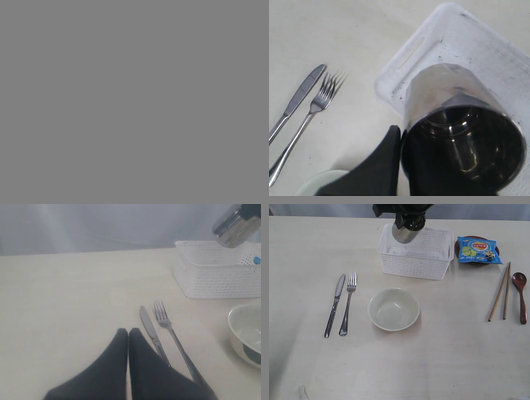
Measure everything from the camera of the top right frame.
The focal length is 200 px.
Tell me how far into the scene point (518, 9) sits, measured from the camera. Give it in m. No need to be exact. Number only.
0.33
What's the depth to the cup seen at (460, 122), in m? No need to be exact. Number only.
0.17
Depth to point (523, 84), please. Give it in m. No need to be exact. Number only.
0.31
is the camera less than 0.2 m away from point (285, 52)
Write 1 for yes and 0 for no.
0
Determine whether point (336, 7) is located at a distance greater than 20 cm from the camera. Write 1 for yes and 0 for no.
1
